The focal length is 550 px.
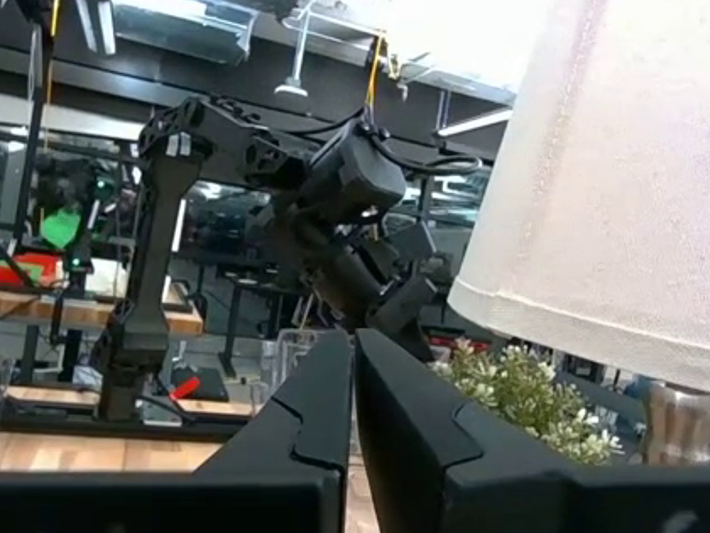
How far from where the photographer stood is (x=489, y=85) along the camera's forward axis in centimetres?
523.0

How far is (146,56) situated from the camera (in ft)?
15.936

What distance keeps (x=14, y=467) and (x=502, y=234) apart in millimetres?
613

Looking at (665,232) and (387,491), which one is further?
(665,232)

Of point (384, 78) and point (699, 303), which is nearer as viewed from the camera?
point (699, 303)

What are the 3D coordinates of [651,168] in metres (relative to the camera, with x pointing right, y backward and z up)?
(0.118, -0.229, 0.039)

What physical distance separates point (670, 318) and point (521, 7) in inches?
186.48

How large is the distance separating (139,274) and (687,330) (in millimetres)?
623

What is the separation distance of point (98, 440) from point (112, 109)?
4811mm

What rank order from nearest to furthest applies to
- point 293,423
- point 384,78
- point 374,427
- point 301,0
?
point 293,423 → point 374,427 → point 301,0 → point 384,78

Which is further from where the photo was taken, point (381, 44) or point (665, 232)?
point (381, 44)

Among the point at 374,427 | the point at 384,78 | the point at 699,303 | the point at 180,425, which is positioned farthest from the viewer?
the point at 384,78

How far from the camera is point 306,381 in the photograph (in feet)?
0.261

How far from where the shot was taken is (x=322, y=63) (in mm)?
5280

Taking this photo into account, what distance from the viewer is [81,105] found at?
4755mm

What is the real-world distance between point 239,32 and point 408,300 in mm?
5040

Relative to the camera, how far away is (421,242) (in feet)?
1.608

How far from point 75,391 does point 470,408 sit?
0.908 metres

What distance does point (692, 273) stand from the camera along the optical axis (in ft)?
0.700

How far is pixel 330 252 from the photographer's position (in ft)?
1.531

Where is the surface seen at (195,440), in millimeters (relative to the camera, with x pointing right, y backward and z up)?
(-228, -766, -248)

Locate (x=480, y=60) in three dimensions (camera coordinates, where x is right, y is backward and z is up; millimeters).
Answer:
(1111, -4999, 1837)

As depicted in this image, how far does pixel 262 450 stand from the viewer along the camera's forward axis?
0.197 feet
